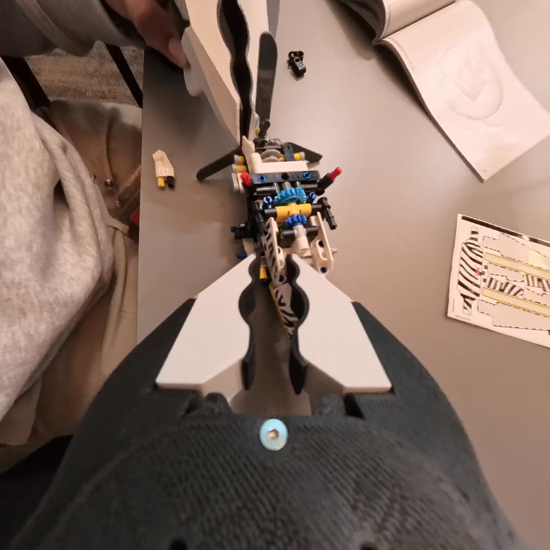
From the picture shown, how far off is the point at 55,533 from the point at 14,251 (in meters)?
0.199

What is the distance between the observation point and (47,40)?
0.222m

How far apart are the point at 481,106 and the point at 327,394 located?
0.356m

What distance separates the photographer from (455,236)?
0.742 feet

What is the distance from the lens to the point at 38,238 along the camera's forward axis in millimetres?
173

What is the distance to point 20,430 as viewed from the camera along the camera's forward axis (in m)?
0.226

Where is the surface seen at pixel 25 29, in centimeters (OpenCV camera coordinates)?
(-22.7, -22.4, 21.0)

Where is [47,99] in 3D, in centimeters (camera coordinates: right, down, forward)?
(-32.6, -25.1, 33.1)

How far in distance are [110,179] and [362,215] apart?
0.294 meters

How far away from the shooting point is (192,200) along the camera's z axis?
0.676 feet

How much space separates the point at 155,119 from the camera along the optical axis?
0.707ft

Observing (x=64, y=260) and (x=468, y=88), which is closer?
(x=64, y=260)

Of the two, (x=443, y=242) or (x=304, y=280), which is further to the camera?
(x=443, y=242)

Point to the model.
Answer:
(288, 202)

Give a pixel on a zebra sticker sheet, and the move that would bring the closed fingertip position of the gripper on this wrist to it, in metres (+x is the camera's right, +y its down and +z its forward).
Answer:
(503,282), offset (0.220, 0.022, 0.070)

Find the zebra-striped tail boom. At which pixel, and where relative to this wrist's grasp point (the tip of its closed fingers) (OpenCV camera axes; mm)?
[282, 300], offset (5, 32, 3)

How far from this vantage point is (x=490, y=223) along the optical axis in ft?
0.762

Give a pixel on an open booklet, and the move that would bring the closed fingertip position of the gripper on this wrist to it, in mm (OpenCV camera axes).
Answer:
[461,74], offset (205, -206, 101)

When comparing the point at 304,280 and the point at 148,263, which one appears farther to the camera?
the point at 148,263

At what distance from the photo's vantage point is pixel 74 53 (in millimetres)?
229

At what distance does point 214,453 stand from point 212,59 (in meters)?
0.194
